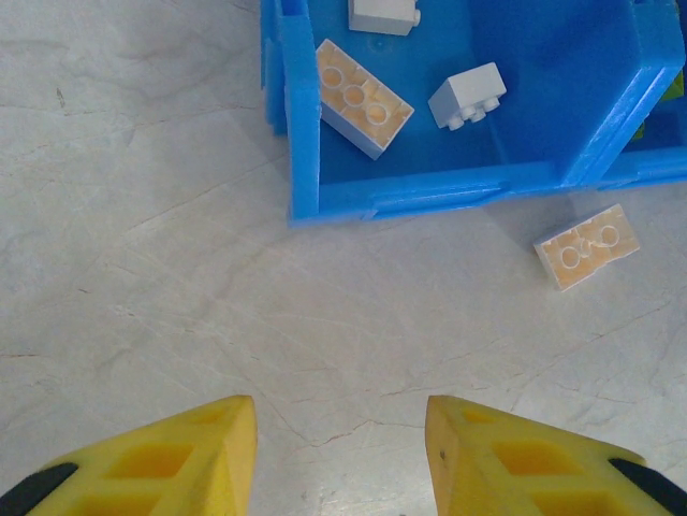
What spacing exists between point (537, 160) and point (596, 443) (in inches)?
7.96

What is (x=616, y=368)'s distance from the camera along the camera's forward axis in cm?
28.0

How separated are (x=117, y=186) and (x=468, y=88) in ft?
0.675

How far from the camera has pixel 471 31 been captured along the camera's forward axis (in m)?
0.277

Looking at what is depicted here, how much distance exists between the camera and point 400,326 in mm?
256

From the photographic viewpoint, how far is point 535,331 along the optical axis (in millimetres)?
272

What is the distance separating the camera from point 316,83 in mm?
145

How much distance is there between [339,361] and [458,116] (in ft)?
0.532

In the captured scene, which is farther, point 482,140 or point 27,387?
point 482,140

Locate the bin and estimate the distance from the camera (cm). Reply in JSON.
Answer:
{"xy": [429, 199], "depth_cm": 21.7}

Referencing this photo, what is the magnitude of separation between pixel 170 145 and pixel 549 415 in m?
0.286

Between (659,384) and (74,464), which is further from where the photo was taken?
(659,384)

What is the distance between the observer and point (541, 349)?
27.1 centimetres

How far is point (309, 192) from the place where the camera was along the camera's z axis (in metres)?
0.186

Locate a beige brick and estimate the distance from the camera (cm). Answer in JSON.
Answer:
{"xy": [587, 246], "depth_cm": 25.9}

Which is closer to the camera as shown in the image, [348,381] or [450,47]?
[348,381]

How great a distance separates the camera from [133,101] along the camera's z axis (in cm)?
23.9

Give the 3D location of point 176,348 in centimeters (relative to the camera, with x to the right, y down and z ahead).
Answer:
(-8.9, 4.9, 23.2)

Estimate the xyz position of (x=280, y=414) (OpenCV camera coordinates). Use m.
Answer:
(-0.032, 0.088, 0.239)
